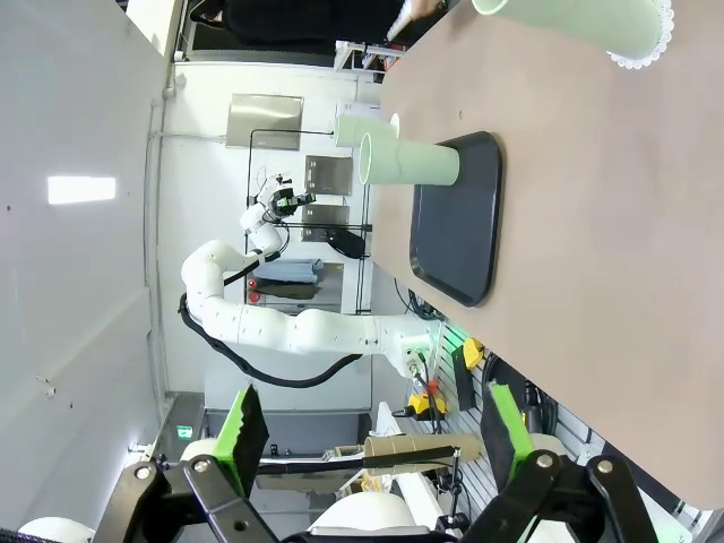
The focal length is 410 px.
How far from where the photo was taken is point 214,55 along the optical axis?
386.2 centimetres

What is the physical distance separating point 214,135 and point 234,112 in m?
0.327

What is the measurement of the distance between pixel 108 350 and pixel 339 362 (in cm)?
277.6

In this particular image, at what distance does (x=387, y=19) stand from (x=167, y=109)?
293.5 centimetres

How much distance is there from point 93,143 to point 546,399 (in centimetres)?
324.0

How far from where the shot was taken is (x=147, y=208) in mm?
3833

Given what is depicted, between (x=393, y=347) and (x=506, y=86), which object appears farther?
(x=393, y=347)

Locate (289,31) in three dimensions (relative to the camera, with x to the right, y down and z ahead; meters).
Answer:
(-0.469, -1.555, 2.148)

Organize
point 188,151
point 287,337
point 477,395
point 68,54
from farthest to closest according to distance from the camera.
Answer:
1. point 188,151
2. point 68,54
3. point 287,337
4. point 477,395

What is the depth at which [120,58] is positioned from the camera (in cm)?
259.8

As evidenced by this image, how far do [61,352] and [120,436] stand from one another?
1.295 m

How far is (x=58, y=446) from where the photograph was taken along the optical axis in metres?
1.991

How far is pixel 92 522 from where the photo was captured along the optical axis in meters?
2.253

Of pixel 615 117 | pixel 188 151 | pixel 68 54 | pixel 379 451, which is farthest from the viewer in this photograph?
pixel 188 151

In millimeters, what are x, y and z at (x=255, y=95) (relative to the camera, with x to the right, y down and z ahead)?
(-1194, -2048, 4000)

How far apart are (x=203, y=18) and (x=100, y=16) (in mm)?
921

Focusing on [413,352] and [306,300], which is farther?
[306,300]

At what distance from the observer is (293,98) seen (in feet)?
13.377

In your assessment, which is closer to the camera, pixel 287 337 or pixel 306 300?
pixel 287 337

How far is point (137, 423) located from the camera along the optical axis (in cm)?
357.7

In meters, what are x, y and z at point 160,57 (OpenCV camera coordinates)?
(-2.166, -2.406, 3.476)

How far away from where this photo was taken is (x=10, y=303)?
1.604 metres

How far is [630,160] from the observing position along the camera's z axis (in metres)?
0.306
